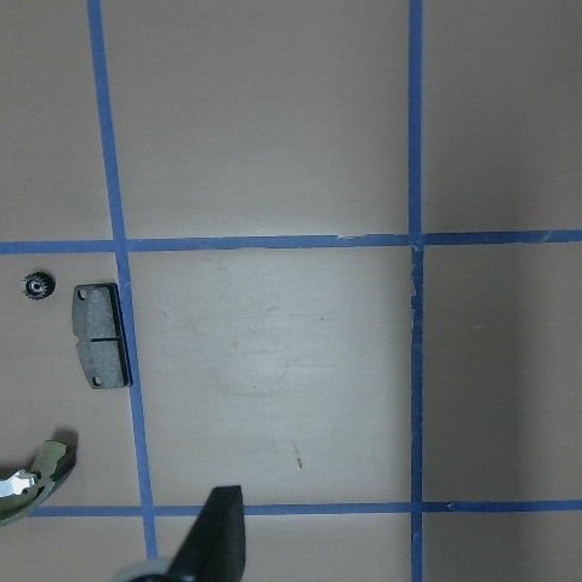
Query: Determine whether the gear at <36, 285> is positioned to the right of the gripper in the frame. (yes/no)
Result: No
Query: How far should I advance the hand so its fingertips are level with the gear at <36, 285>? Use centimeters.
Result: 30.5 cm more.
